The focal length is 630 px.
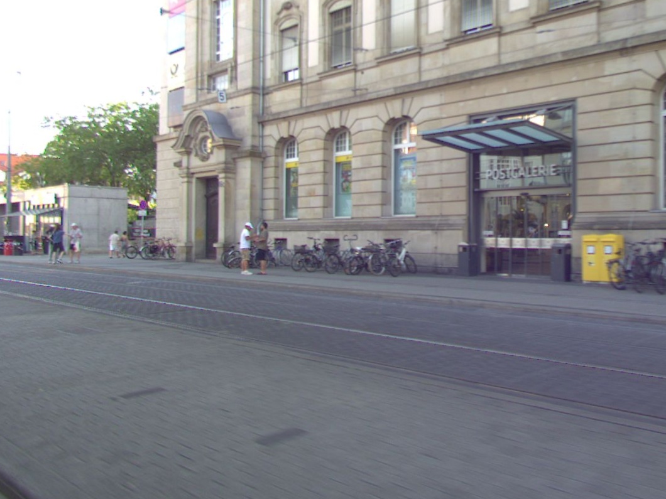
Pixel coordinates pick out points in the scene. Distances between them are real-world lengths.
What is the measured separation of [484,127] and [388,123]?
6851 mm

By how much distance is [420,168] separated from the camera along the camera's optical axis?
2146 cm

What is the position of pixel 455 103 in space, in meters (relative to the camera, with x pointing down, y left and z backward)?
(-4.71, -4.04, -20.25)

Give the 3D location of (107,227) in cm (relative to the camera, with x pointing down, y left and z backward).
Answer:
(-159, 1579, -4757)

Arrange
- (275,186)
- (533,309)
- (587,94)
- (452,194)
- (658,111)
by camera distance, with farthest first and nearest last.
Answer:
(275,186)
(452,194)
(587,94)
(658,111)
(533,309)

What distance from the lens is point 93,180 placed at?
54.9m

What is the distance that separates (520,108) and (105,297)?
1244 centimetres

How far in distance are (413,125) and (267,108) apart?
8.66 meters

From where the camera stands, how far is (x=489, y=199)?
1992 cm

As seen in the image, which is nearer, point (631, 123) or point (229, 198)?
point (631, 123)

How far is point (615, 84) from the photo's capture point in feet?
52.4

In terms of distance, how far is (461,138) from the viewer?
58.8ft

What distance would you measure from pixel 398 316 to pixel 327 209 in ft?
48.4

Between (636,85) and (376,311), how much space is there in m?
9.62

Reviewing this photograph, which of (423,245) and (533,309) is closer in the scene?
(533,309)

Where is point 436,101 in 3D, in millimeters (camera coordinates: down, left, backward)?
(-4876, -3527, -20840)

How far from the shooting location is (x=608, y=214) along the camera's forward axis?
1622 centimetres

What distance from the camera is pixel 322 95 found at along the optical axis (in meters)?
25.4

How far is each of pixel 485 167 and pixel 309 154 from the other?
8618 mm

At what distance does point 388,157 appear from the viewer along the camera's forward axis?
2309cm

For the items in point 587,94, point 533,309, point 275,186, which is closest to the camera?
point 533,309

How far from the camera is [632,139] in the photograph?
15.7m

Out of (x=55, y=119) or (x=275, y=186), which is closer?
(x=275, y=186)
